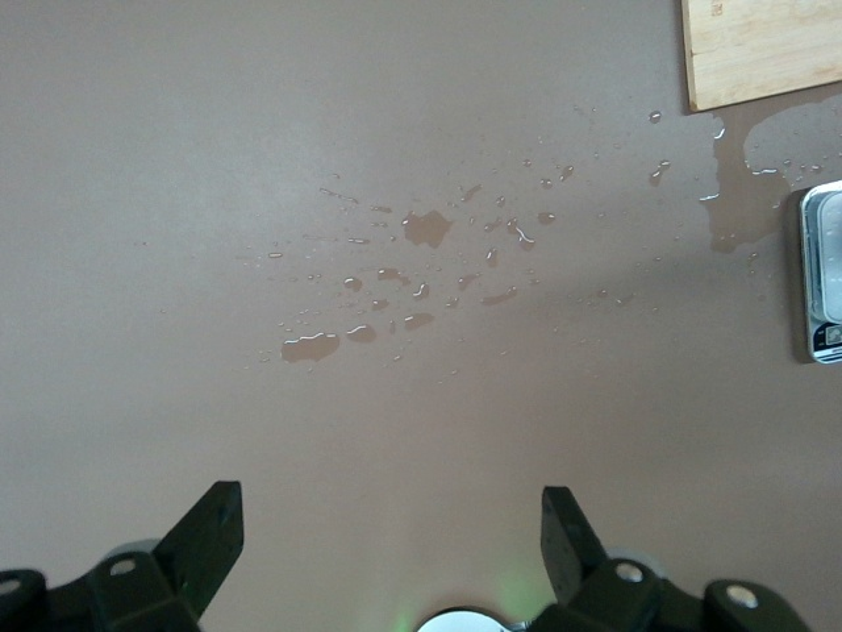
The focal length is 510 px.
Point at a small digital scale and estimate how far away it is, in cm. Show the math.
Pixel: (822, 200)
Edge pixels: (820, 186), (820, 362)
Size in the image = 362 - 186 = 176 px
Real size: about 19.9 cm
Depth = focal length * real size / size in the image = 510 * 19.9 / 176 = 57.7 cm
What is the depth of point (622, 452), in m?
0.637
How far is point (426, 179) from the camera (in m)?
0.563
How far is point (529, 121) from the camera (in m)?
0.545
